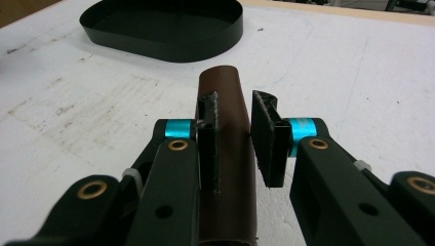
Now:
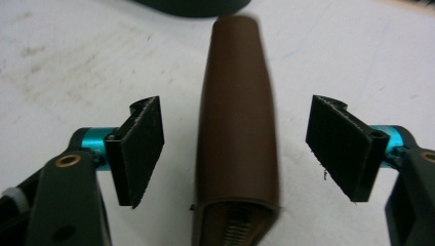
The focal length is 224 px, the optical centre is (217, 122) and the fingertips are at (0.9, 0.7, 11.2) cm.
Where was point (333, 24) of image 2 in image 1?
[317, 46]
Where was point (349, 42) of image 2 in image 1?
[333, 60]
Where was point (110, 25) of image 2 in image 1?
[123, 77]
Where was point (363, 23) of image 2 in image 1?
[344, 40]
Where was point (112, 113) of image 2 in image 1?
[131, 153]
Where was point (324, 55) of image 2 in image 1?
[311, 76]
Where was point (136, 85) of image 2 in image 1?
[149, 127]
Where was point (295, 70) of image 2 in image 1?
[286, 93]
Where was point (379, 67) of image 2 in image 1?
[363, 79]
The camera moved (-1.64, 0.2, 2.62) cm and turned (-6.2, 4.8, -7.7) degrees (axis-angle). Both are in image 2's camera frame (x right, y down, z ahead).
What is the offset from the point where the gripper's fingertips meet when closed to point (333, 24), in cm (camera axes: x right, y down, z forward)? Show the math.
In image 1: (317, 46)
Lens distortion: small
Corrected for the turn = (317, 46) rotated by (6.2, -4.8, 7.7) degrees = (310, 34)
Disparity in x = 310 − 333 = -23 px
Pixels from centre = 310 − 217 = 93 px
Depth = (focal length × move right − pixels from centre × move ahead) ÷ disparity = (224 × (-1.64) − 93 × 2.62) ÷ (-23) = (-367.36 − 243.66) ÷ (-23) = -611.02 ÷ (-23) = 26.6 cm
Right of the camera ≈ 14.0 cm
Down from the camera ≈ -11.9 cm
Offset = (right, down, depth) − fingertips = (14.0, -11.9, 26.6) − (0.9, 0.7, 11.2) = (13.1, -12.6, 15.4) cm
Between the fingers? no
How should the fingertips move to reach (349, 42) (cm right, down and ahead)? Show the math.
In image 1: (333, 60)
Lens distortion: small
Corrected for the turn = (333, 60) rotated by (6.2, -4.8, 7.7) degrees = (322, 51)
Disparity in x = 322 − 349 = -27 px
Pixels from centre = 322 − 217 = 105 px
Depth = (focal length × move right − pixels from centre × move ahead) ÷ disparity = (224 × (-1.64) − 105 × 2.62) ÷ (-27) = (-367.36 − 275.1) ÷ (-27) = -642.46 ÷ (-27) = 23.8 cm
Right of the camera ≈ 14.2 cm
Down from the camera ≈ -8.6 cm
Offset = (right, down, depth) − fingertips = (14.2, -8.6, 23.8) − (0.9, 0.7, 11.2) = (13.3, -9.3, 12.6) cm
Between the fingers? no
